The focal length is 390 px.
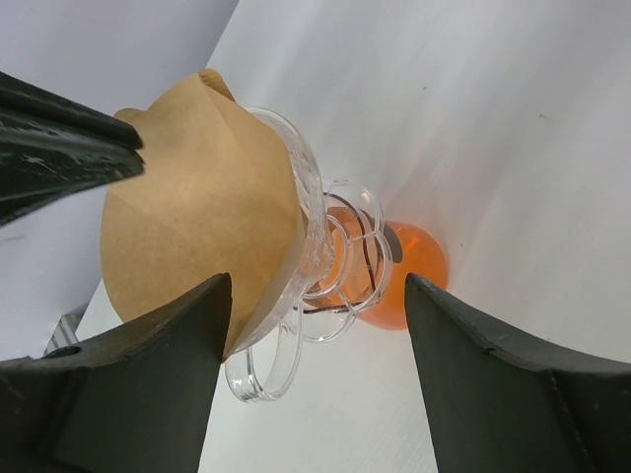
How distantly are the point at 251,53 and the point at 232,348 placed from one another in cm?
46.4

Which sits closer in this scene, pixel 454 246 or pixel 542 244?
pixel 542 244

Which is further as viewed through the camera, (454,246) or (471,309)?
(454,246)

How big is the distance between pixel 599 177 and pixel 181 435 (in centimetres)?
29.4

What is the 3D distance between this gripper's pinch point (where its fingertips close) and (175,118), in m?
0.09

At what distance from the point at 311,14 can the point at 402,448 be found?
46.3 centimetres

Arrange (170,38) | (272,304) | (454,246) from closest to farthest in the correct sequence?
(272,304) → (454,246) → (170,38)

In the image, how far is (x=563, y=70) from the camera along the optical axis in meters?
0.29

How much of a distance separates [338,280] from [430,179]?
0.17 m

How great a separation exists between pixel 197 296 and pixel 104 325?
54.1 centimetres

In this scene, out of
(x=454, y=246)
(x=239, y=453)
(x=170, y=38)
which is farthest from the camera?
(x=170, y=38)

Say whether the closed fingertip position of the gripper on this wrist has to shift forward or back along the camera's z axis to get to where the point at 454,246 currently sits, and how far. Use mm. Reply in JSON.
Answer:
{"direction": "forward", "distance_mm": 157}

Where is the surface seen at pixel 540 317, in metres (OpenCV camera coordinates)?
(0.152, 0.054, 0.264)

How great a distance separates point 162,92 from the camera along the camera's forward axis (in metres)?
0.57

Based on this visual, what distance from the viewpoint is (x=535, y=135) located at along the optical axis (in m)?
0.29

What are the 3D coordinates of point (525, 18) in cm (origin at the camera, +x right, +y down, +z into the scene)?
(16.8, -18.0, 31.0)

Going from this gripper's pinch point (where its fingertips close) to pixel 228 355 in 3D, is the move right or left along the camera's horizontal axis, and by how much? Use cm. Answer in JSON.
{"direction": "left", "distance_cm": 3.1}

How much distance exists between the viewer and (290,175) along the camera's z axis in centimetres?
13.4

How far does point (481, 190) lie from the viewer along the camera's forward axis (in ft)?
0.99

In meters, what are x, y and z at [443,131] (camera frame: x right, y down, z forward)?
(0.106, -0.093, 0.331)

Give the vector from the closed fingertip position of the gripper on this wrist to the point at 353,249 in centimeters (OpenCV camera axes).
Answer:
(1.9, -1.1, 5.9)

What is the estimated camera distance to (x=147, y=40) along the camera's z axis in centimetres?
52.0

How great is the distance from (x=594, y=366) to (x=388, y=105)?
340mm

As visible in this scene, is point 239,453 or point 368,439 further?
point 239,453

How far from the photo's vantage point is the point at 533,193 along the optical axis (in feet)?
0.92

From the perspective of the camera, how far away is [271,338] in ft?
1.28

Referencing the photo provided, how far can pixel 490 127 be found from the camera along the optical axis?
0.31m
